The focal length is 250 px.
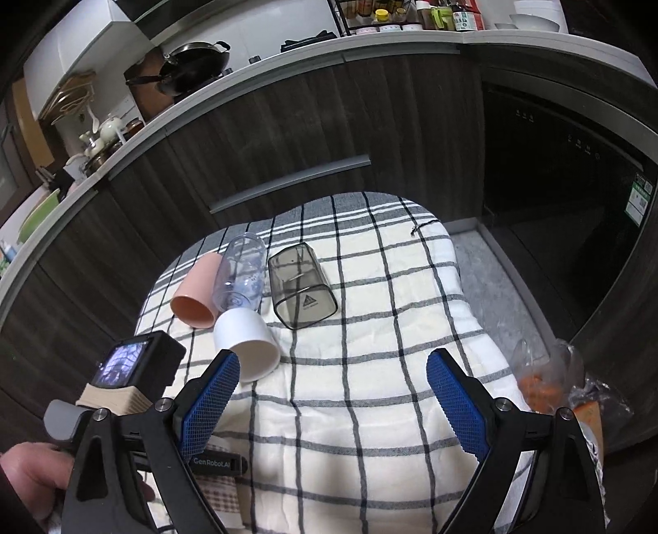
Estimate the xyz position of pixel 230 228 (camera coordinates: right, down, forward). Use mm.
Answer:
(-230, -123, 531)

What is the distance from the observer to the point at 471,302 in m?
0.779

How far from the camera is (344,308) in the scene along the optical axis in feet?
0.999

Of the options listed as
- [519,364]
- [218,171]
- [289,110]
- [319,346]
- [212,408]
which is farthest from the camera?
[218,171]

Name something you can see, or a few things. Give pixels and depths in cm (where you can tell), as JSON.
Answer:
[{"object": "clear bottle", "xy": [241, 275]}, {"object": "pink cup", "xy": [193, 294], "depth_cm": 30.3}, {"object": "cloth", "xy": [371, 329], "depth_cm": 27.5}, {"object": "plastic bag", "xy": [555, 382]}, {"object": "white cup", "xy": [248, 343], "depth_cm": 23.4}, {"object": "smoky square container", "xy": [300, 285], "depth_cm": 30.8}]

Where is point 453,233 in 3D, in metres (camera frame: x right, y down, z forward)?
(0.516, -0.208, 0.984)

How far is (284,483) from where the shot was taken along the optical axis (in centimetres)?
18.1

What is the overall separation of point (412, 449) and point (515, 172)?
0.746 m

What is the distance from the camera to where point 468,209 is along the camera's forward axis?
875mm

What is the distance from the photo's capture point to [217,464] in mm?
126

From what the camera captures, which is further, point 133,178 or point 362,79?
point 133,178

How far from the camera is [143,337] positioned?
0.515ft

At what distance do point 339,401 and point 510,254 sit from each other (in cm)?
80.8

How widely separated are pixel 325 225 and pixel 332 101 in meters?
0.449

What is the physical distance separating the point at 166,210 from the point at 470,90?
3.756 feet

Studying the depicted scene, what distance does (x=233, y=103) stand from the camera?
1.836ft

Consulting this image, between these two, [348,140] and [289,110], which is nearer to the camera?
[289,110]

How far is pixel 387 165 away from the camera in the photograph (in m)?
0.754
